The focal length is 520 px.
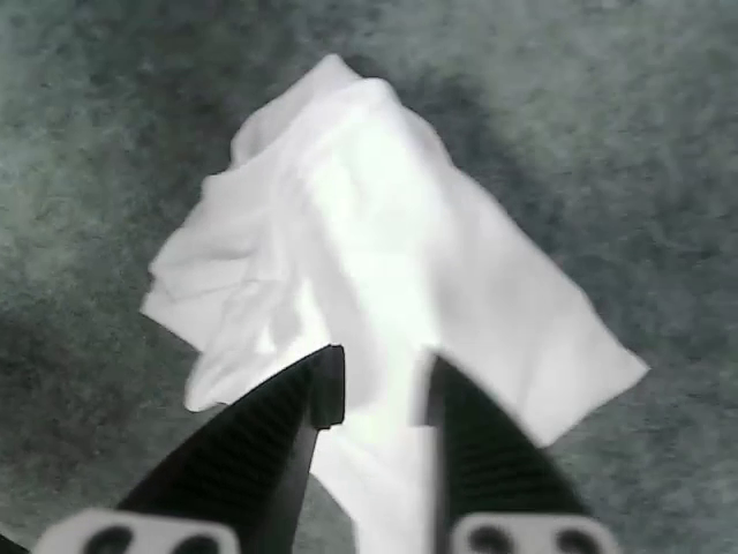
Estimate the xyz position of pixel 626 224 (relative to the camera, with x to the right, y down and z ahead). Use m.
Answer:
(0.099, -0.021, 0.209)

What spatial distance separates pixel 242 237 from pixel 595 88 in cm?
14.0

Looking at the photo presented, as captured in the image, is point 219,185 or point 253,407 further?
point 219,185

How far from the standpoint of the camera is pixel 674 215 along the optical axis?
0.683 ft

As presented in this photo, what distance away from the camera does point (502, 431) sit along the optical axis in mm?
101

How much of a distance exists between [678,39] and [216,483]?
0.21 meters

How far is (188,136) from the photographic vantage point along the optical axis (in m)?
0.19

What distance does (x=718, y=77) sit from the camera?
191mm

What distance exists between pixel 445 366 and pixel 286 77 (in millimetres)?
122

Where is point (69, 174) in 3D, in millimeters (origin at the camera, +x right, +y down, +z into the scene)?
(-117, -39, 197)

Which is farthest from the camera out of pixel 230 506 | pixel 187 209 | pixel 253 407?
pixel 187 209

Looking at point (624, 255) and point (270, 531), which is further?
point (624, 255)

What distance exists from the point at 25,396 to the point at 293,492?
0.18m

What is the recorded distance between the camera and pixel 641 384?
232mm

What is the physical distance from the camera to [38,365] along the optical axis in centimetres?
22.0

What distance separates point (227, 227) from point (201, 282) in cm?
2.4

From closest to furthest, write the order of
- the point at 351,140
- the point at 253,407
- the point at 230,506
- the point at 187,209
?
the point at 230,506 → the point at 253,407 → the point at 351,140 → the point at 187,209

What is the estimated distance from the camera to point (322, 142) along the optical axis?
17.7 centimetres

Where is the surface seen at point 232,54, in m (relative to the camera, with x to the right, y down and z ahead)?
(-0.052, -0.079, 0.185)

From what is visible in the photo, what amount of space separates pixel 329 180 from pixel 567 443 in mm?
164

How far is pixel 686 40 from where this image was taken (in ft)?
0.61

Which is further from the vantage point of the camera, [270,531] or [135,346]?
[135,346]

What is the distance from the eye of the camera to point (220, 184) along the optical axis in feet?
0.59
